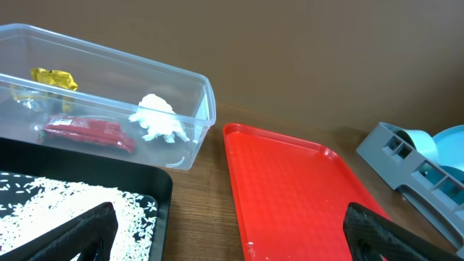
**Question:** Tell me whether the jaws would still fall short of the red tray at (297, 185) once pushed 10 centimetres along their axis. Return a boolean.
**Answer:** true

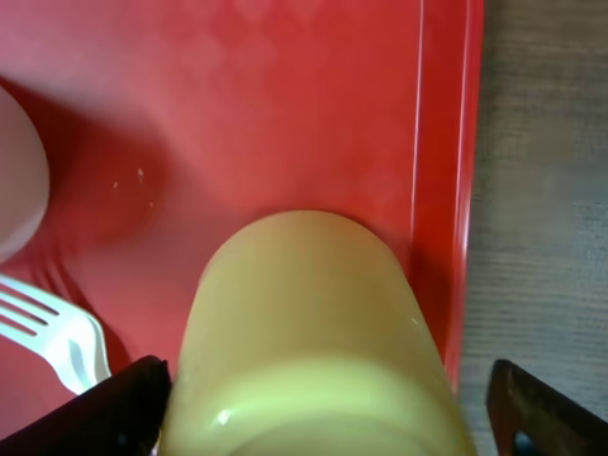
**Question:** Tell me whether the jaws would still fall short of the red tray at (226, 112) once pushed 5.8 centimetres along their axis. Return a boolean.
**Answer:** true

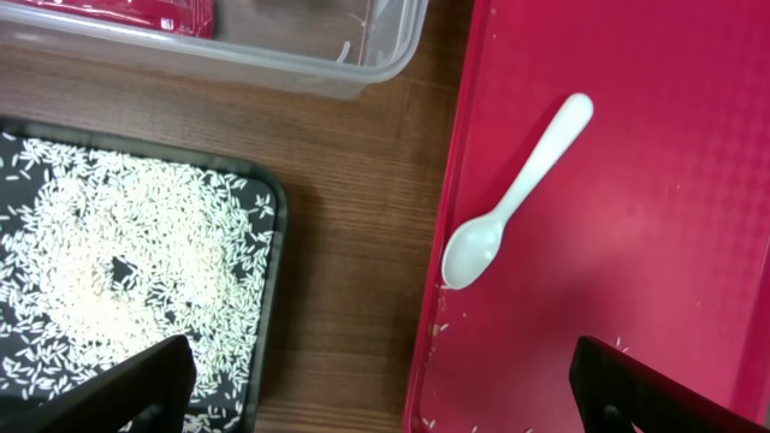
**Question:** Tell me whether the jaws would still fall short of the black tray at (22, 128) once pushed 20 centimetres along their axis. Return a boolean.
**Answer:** false

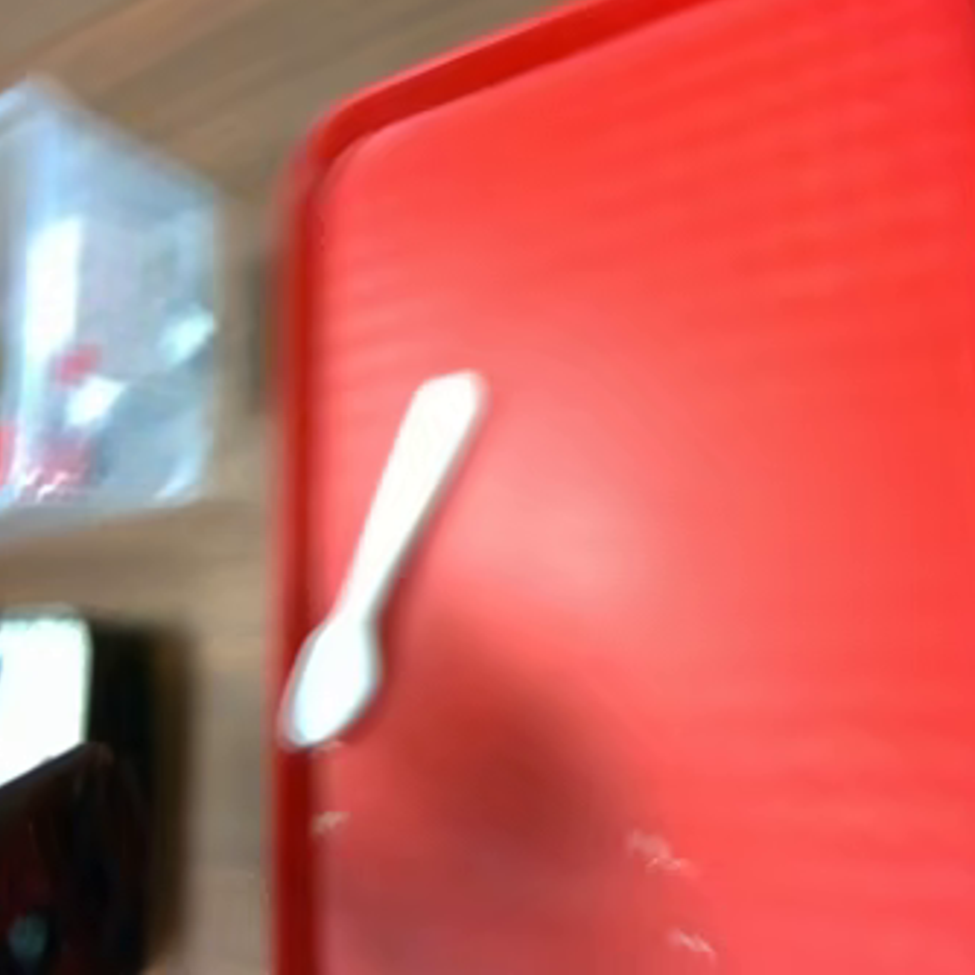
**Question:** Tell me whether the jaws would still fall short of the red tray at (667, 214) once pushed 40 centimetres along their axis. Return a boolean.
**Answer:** false

